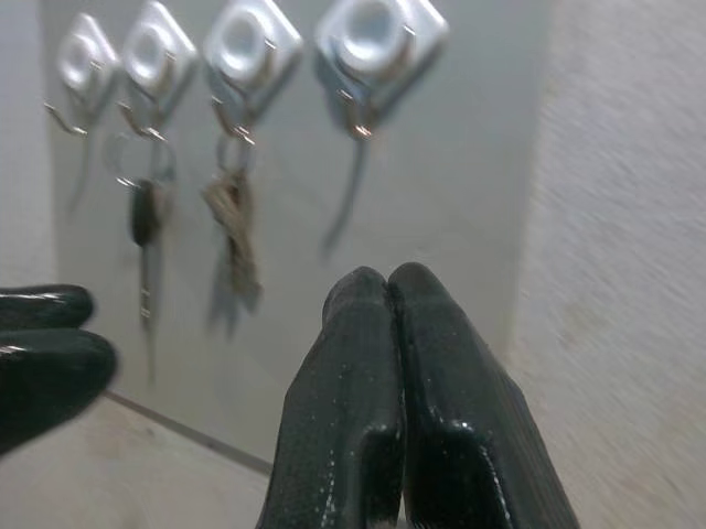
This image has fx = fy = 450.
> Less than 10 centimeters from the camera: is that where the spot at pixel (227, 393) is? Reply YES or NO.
NO
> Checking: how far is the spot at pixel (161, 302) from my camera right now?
approximately 24.3 centimeters
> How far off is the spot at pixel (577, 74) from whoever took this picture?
approximately 13.7 centimeters
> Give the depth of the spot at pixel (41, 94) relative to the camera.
approximately 27.9 centimeters
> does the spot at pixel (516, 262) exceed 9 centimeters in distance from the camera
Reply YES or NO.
YES
